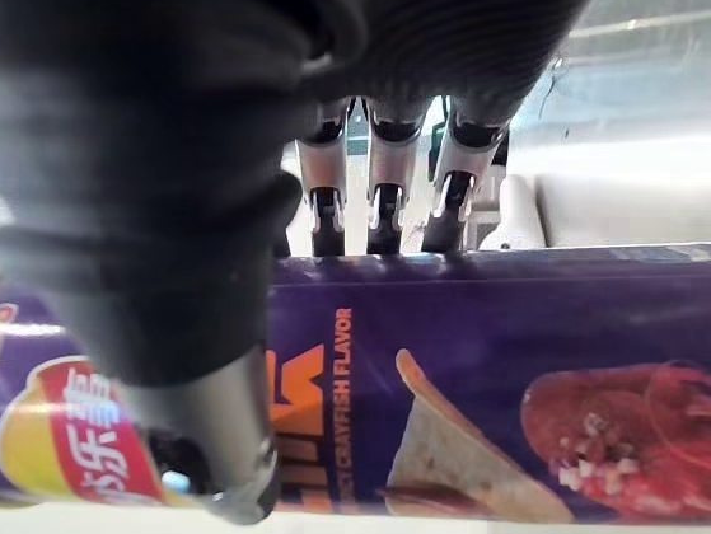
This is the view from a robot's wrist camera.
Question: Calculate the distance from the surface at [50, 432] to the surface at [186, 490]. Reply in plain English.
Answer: 5.2 cm

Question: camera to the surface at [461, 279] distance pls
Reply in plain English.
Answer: Roughly 9.9 cm.

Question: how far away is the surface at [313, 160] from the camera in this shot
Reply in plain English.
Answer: I'd estimate 13.7 cm.

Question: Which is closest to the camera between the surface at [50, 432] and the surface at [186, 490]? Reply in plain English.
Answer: Going with the surface at [186, 490].

